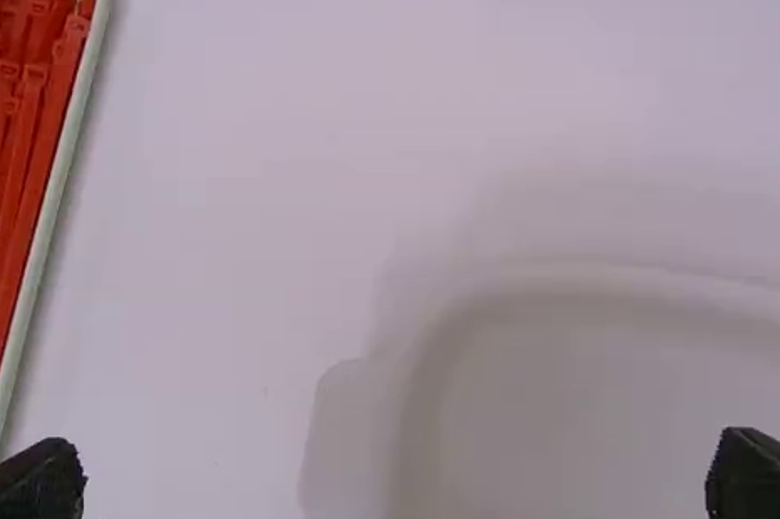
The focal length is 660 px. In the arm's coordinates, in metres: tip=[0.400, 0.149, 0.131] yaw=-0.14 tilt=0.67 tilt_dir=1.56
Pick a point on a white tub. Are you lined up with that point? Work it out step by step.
White tub: at (643, 325)
Where the gripper would land if lowered straight down: (445, 408)
Error right in the image ≈ 0.077 m
Error up in the image ≈ 0.030 m
Image right, in the arm's axes = (cos(yaw), sin(yaw)) = (cos(-0.14), sin(-0.14)) = (0.990, -0.140)
Image up, in the arm's axes = (-sin(yaw), cos(yaw)) = (0.140, 0.990)
Move = error right × image right + error up × image up = 0.077 × (0.990, -0.140) + 0.030 × (0.140, 0.990) = (0.080, 0.019) m
Goal = tip + move = (0.400, 0.149) + (0.080, 0.019) = (0.480, 0.168) m
Length of the move = √(0.080² + 0.019²) = 0.082 m
Lined up (within 0.02 m)? 0.082 ≥ 0.02, so no
